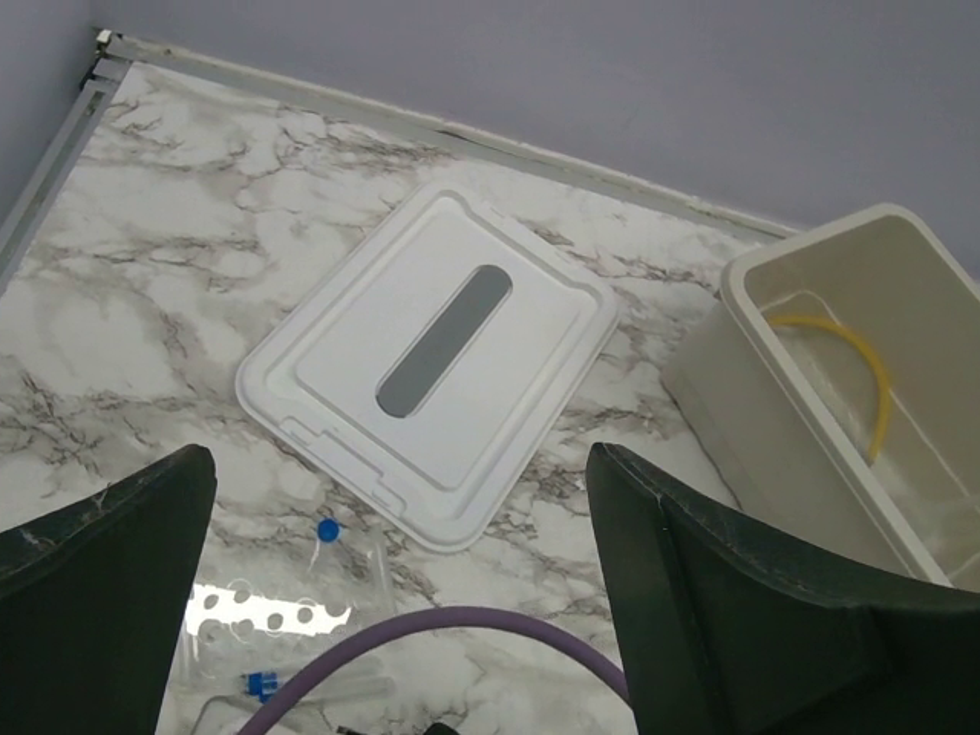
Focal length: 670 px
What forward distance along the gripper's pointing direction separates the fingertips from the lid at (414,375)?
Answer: 24.9 cm ahead.
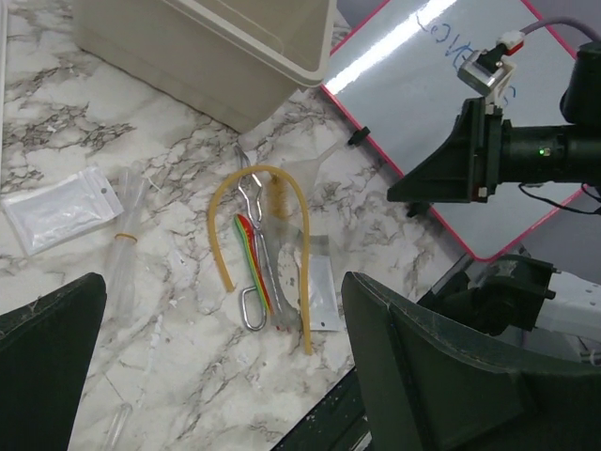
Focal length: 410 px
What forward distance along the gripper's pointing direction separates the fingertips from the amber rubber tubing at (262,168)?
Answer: 30.6 cm ahead.
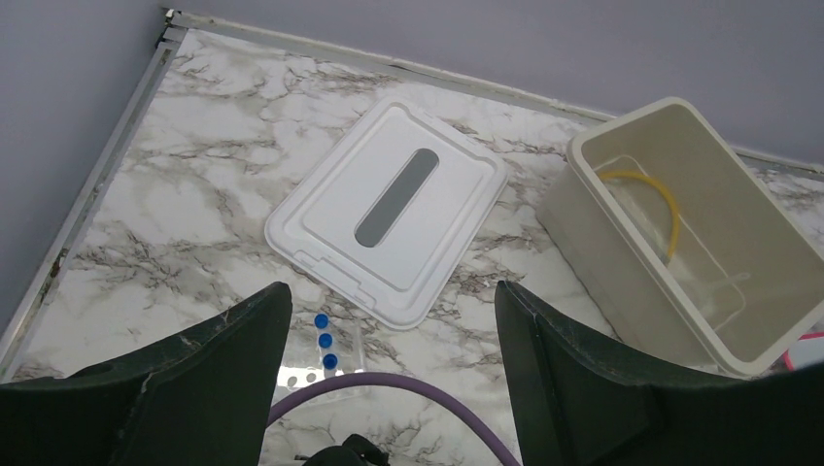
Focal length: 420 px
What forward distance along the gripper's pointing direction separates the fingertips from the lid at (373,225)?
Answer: 25.9 cm ahead.
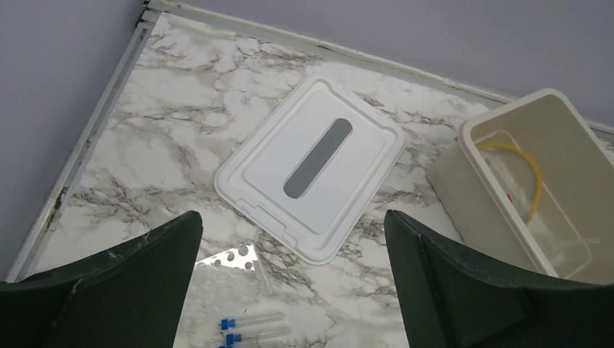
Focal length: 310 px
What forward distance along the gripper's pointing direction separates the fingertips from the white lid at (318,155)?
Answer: 27.3 cm ahead.
